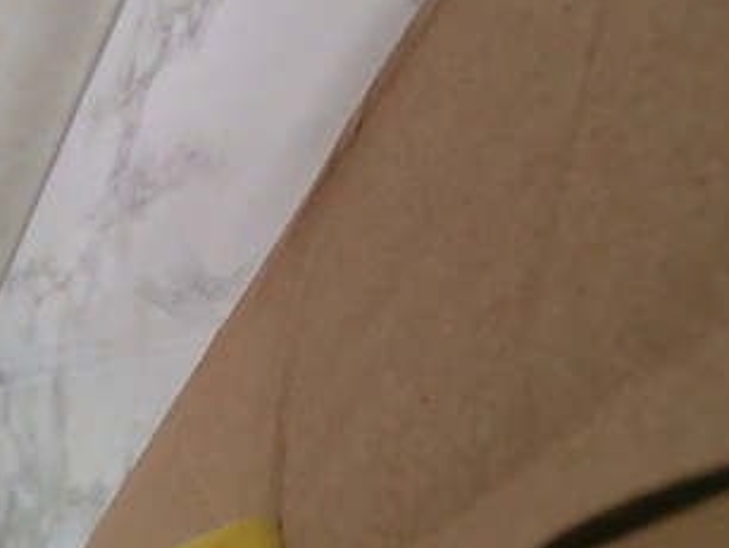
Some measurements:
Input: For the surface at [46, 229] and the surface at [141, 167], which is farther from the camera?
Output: the surface at [46, 229]
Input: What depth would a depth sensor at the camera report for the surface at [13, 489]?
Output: 67.0 cm
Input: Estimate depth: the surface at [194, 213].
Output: 40.8 cm
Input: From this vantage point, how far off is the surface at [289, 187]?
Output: 34.6 cm
